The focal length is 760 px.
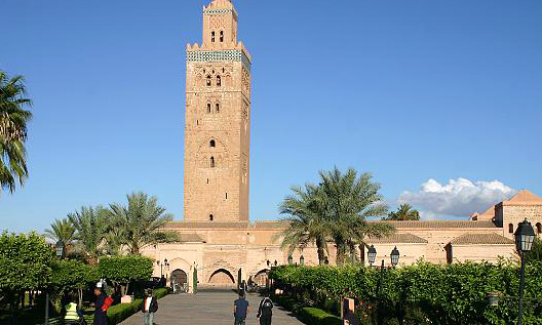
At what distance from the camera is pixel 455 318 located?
14.3 m

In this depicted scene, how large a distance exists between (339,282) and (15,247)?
12.5 meters

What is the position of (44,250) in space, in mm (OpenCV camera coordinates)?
(-5622, 2193, 18775)

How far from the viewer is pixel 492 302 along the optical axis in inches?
445

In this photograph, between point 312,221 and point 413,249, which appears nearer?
point 312,221

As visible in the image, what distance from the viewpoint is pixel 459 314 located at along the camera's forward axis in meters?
13.7

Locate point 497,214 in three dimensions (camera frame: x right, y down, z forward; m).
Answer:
(18.28, 4.23, 61.01)

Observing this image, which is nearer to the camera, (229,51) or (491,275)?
(491,275)

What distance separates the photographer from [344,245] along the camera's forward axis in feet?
118

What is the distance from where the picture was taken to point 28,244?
17997mm

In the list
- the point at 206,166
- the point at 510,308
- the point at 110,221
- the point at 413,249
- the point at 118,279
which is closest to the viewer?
the point at 510,308

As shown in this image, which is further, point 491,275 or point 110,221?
point 110,221

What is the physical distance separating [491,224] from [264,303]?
4461 centimetres

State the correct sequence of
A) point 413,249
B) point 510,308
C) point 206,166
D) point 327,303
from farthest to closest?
point 206,166
point 413,249
point 327,303
point 510,308

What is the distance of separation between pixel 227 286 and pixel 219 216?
9.52 metres

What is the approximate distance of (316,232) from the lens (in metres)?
34.7

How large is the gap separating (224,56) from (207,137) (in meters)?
7.95

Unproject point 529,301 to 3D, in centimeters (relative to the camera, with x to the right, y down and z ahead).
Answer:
(410, 222, 1198)

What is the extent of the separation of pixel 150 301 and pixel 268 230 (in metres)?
43.0

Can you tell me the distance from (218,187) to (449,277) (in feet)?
186

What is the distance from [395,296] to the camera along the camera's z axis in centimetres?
1982

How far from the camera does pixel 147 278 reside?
41.3 m

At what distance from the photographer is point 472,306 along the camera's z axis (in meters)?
13.1
